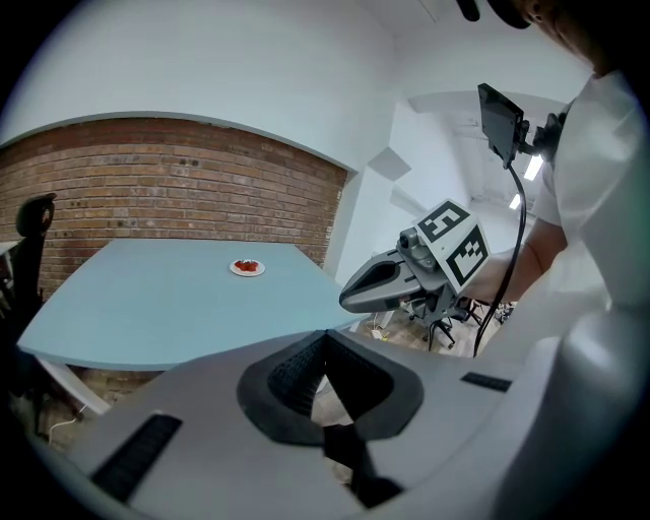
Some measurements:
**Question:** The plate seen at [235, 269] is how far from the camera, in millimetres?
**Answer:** 591 millimeters

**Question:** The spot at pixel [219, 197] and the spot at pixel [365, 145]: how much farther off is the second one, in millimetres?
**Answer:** 243 millimeters

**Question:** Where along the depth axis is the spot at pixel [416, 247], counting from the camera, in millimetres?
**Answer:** 176 millimeters

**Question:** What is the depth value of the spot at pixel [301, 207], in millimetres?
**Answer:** 1095 millimeters

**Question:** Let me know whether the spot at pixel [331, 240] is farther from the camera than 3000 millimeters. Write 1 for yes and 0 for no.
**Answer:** 0

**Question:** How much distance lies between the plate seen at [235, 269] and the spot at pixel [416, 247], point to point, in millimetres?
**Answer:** 647 millimeters

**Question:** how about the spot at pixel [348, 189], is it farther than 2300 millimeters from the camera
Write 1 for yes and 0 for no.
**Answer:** 0

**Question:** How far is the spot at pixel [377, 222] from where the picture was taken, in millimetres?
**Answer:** 1347 millimeters

